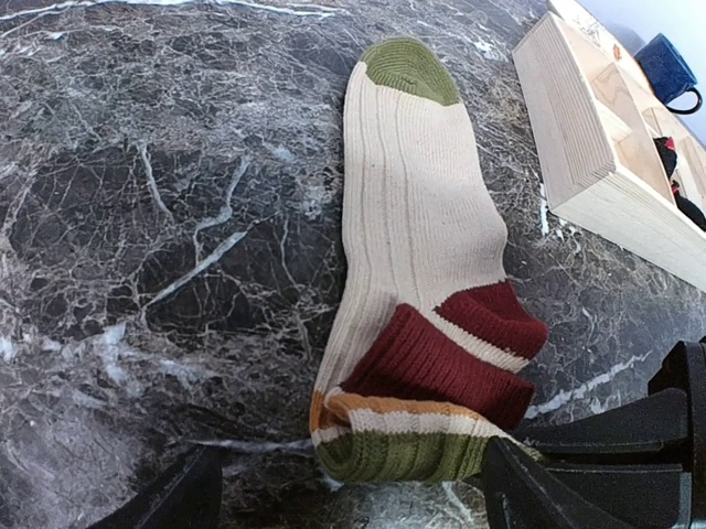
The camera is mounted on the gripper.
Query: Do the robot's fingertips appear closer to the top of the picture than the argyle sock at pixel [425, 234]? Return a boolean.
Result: false
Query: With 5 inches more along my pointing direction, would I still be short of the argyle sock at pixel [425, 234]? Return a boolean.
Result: false
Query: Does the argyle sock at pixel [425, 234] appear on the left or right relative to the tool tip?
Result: right
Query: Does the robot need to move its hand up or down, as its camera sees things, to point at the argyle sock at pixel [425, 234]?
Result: up
